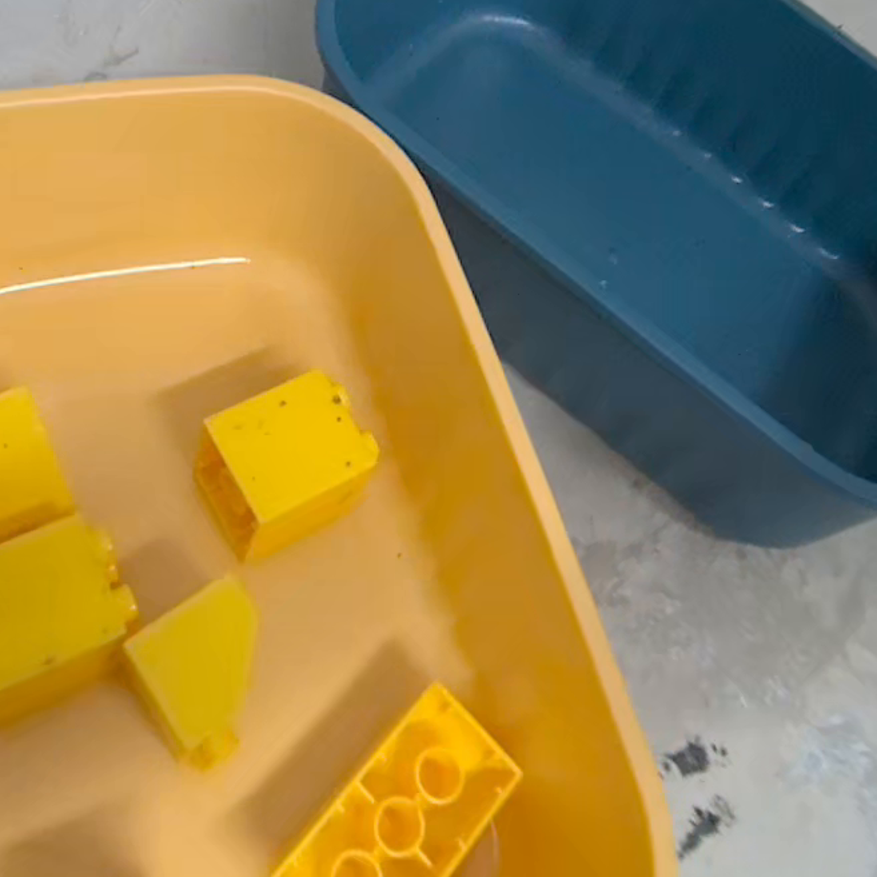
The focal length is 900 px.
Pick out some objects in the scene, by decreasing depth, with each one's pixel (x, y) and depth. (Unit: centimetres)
yellow toy brick: [274, 467]; 24.0 cm
yellow toy brick: [190, 665]; 21.6 cm

